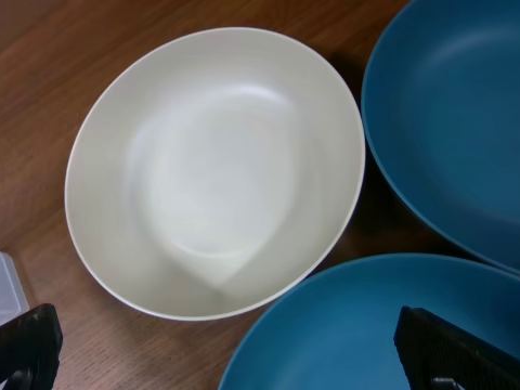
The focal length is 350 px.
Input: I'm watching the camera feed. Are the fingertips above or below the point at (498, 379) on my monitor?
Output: above
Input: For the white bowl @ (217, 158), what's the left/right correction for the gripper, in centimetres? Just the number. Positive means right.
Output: -1.7
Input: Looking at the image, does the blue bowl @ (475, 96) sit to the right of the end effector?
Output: yes
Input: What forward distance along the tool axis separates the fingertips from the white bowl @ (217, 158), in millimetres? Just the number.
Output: 192
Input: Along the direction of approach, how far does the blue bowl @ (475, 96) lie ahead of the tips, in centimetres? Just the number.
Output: 17.8
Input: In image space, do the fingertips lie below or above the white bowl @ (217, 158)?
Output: below
